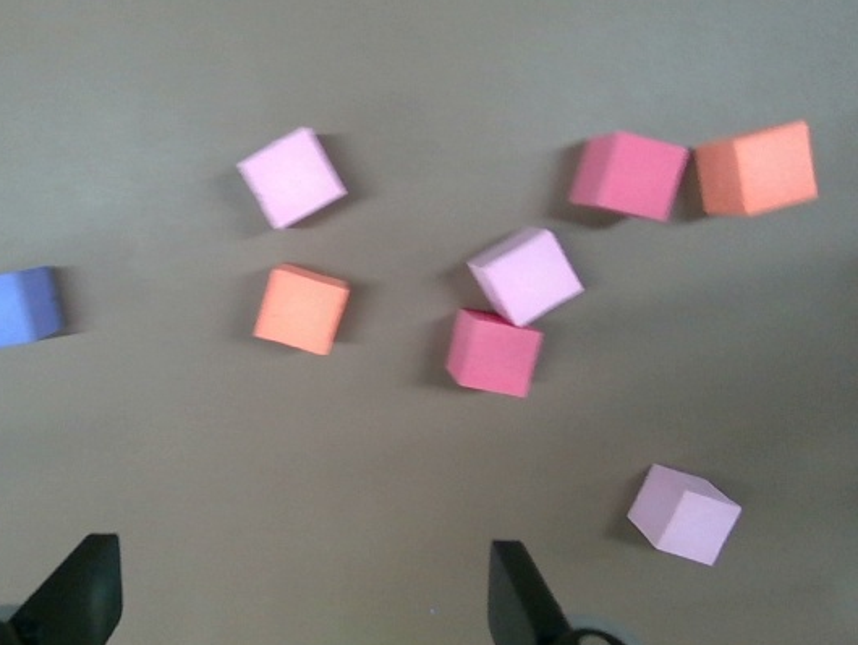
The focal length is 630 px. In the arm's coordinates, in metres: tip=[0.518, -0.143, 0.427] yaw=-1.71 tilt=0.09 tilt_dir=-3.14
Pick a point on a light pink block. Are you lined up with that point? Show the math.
Light pink block: pixel (525, 273)
Spot straight below the gripper: (327, 331)
Gap right in the picture ≈ 0.166 m
Gap up in the picture ≈ 0.047 m
Picture right, in the arm's axes = (cos(yaw), sin(yaw)) = (cos(-1.71), sin(-1.71)) = (-0.139, -0.990)
Picture up, in the arm's axes = (-sin(yaw), cos(yaw)) = (0.990, -0.139)
Move = gap right × picture right + gap up × picture up = 0.166 × (-0.139, -0.990) + 0.047 × (0.990, -0.139) = (0.023, -0.171) m
New position = tip + move = (0.518, -0.143) + (0.023, -0.171) = (0.541, -0.314) m
Distance to move = √(0.023² + (-0.171)²) = 0.173 m
Lined up (within 0.02 m)? 0.173 ≥ 0.02, so no
